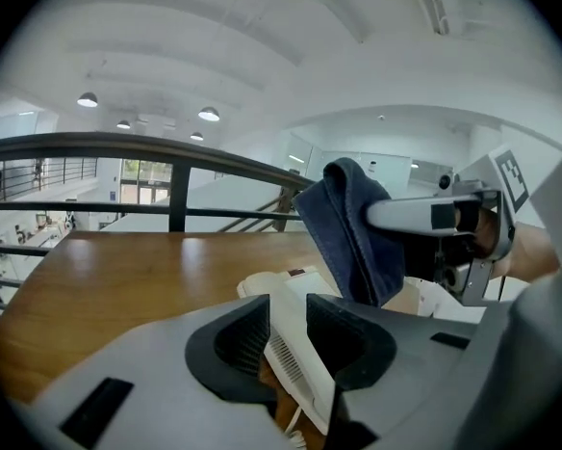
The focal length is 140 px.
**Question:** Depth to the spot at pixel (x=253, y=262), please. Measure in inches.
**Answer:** Roughly 16.0 in.

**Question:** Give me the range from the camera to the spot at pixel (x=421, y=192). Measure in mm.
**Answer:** Approximately 3090 mm.

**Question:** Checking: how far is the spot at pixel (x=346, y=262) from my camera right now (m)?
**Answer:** The depth is 0.107 m.

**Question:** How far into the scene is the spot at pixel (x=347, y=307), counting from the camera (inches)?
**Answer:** The depth is 2.7 in.

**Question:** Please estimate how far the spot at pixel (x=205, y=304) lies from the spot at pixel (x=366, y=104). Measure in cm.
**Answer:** roughly 287.1 cm

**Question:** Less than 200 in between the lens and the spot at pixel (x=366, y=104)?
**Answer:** yes

